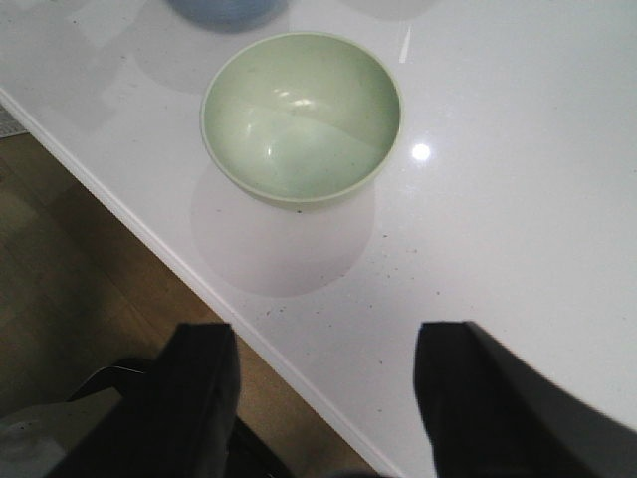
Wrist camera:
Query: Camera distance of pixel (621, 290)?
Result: ~33.9 centimetres
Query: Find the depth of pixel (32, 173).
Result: ~118.9 centimetres
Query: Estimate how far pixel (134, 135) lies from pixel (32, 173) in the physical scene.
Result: ~96.5 centimetres
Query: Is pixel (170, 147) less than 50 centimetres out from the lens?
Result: yep
